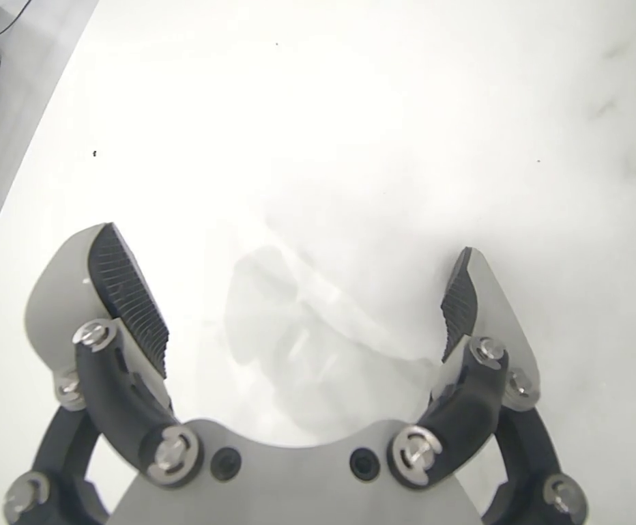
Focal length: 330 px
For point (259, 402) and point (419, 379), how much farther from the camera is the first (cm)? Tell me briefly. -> Around 2.5 cm, I think.
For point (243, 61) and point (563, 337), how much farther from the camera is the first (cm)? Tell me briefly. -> Around 5.5 cm, I think.
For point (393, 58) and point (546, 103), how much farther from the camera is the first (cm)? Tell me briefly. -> Around 2.2 cm, I think.
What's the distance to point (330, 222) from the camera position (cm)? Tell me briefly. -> I'd say 14.6 cm.
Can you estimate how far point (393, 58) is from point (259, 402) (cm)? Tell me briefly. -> It comes to 16.8 cm.
